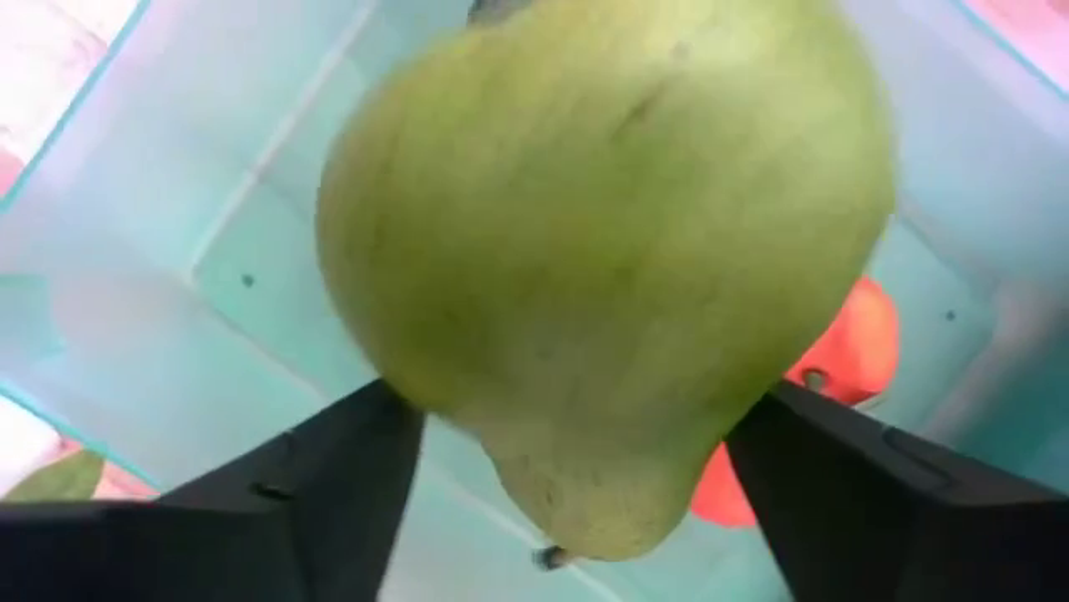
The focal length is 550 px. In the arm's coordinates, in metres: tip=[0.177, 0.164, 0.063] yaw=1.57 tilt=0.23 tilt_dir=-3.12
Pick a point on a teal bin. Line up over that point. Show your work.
Teal bin: at (201, 253)
Going straight down, the gripper lands at: (584, 389)
Gap right in the image ≈ -0.120 m
Gap up in the image ≈ 0.023 m
Image right, in the arm's axes = (cos(yaw), sin(yaw)) = (cos(1.57), sin(1.57)) = (0.001, 1.000)
Image up, in the arm's axes = (-sin(yaw), cos(yaw)) = (-1.000, 0.001)
Move = gap right × image right + gap up × image up = -0.120 × (0.001, 1.000) + 0.023 × (-1.000, 0.001) = (-0.023, -0.120) m
Target = tip + move = (0.177, 0.164) + (-0.023, -0.120) = (0.154, 0.044) m
Distance to move = √((-0.023)² + (-0.120)²) = 0.122 m
Already lined up (within 0.02 m)? 0.122 ≥ 0.02, so no
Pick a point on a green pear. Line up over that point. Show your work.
Green pear: at (618, 253)
Going straight down, the gripper lands at: (584, 389)
Gap right in the image ≈ 0.000 m
Gap up in the image ≈ 0.029 m
Image right, in the arm's axes = (cos(yaw), sin(yaw)) = (cos(1.57), sin(1.57)) = (0.001, 1.000)
Image up, in the arm's axes = (-sin(yaw), cos(yaw)) = (-1.000, 0.001)
Move = gap right × image right + gap up × image up = 0.000 × (0.001, 1.000) + 0.029 × (-1.000, 0.001) = (-0.029, 0.000) m
Target = tip + move = (0.177, 0.164) + (-0.029, 0.000) = (0.148, 0.164) m
Distance to move = √((-0.029)² + 0.000²) = 0.029 m
Already lined up (within 0.02 m)? 0.029 ≥ 0.02, so no
